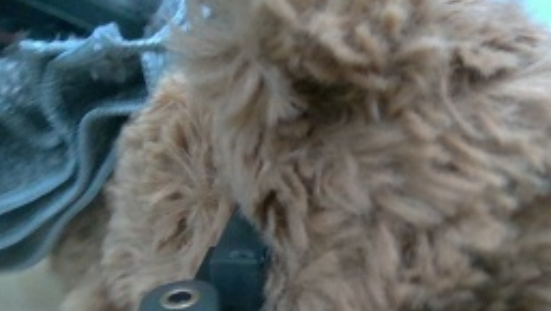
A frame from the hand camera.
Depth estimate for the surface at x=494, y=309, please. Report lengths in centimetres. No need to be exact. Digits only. 6
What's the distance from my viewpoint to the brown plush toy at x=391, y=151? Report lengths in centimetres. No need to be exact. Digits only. 7
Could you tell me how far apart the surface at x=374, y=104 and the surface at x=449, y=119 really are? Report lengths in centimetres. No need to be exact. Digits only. 1
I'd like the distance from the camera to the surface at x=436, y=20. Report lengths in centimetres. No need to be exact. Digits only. 7
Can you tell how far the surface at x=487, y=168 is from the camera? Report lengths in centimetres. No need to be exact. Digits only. 6
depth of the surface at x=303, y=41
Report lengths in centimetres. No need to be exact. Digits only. 7
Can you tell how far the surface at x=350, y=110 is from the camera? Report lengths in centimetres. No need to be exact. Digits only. 7
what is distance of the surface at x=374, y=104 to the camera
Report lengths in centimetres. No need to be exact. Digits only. 7
